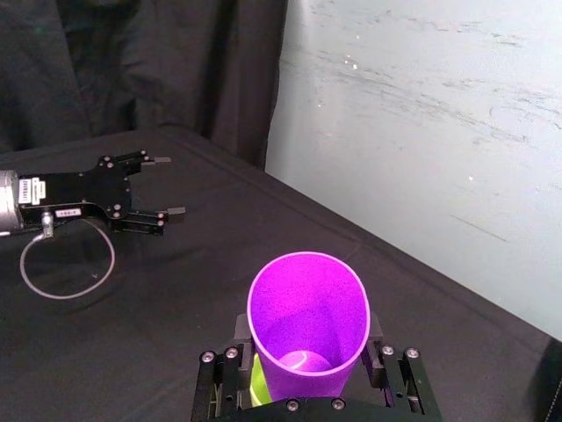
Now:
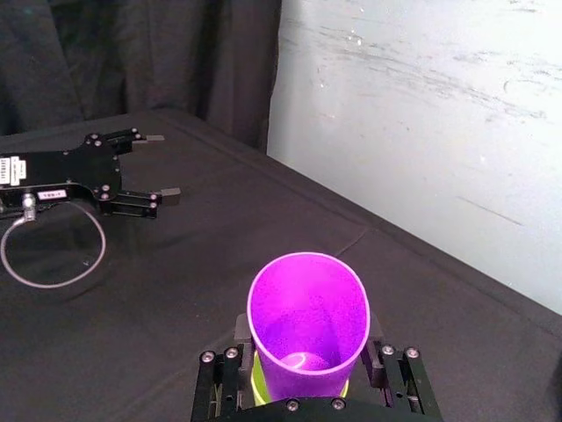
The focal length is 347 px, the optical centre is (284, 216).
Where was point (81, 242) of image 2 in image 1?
[90, 255]
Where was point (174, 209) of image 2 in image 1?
[179, 226]
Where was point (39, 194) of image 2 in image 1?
[57, 213]
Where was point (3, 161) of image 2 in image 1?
[25, 182]
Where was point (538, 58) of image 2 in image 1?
[520, 87]
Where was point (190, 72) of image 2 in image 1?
[194, 92]
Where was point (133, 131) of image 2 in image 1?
[142, 153]
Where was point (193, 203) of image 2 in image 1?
[196, 219]
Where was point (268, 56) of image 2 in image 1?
[268, 78]
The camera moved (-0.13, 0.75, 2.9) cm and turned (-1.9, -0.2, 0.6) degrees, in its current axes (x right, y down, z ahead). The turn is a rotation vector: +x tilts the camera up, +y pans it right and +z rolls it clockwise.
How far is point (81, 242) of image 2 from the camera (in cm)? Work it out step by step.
Match in image 1: (90, 255)
Lens distortion: small
With the camera's turn undone = (90, 255) rotated by (1.9, 0.2, -0.6) degrees = (93, 245)
Disparity in x = 93 − 81 = 12 px
Pixels from centre = 93 − 284 = -191 px
Depth = (focal length × move right − pixels from centre × move ahead) / disparity = (347 × (-0.13) − (-191) × 2.9) / 12 = (-45.11 − (-553.9)) / 12 = 508.79 / 12 = 42.4 cm
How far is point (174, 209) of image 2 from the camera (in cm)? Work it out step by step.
Match in image 1: (179, 226)
Lens distortion: small
With the camera's turn undone = (179, 226) rotated by (1.9, 0.2, -0.6) degrees = (180, 216)
Disparity in y = 216 − 209 = 7 px, too small to triangulate
Estimated depth ≈ 49.2 cm
